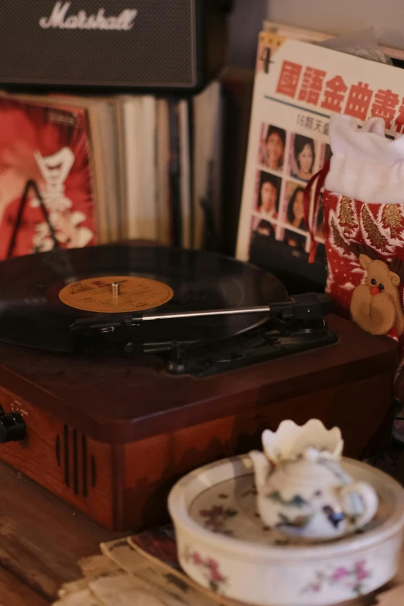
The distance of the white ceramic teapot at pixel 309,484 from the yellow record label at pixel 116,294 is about 0.33 m.
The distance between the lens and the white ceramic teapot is 0.83 m.
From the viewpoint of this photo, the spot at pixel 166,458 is 0.92 m away.
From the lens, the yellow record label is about 1.10 m away.
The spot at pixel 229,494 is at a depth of 0.90 m.
